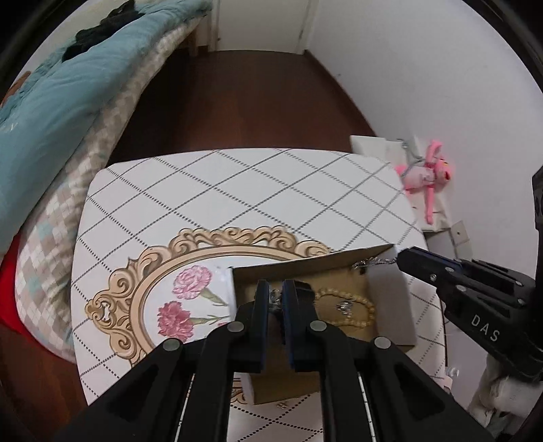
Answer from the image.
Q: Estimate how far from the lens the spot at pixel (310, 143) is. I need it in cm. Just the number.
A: 95.3
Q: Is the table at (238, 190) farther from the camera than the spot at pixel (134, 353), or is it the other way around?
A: table at (238, 190)
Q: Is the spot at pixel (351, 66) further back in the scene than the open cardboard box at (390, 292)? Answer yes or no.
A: Yes.
